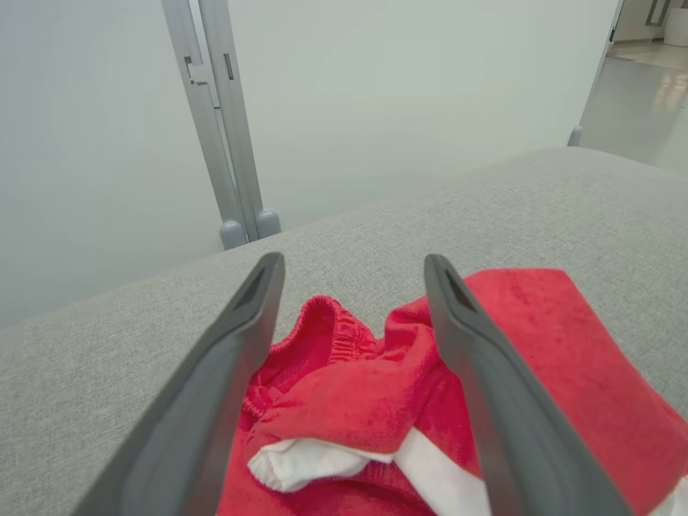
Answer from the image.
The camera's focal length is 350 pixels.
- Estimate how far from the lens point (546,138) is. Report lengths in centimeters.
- Roughly 94.7 centimeters.
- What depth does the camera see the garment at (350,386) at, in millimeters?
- Roughly 136 millimeters.
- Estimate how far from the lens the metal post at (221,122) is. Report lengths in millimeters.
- Roughly 523 millimeters.
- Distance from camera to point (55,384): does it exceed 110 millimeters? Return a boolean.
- True
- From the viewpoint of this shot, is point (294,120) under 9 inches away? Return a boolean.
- False
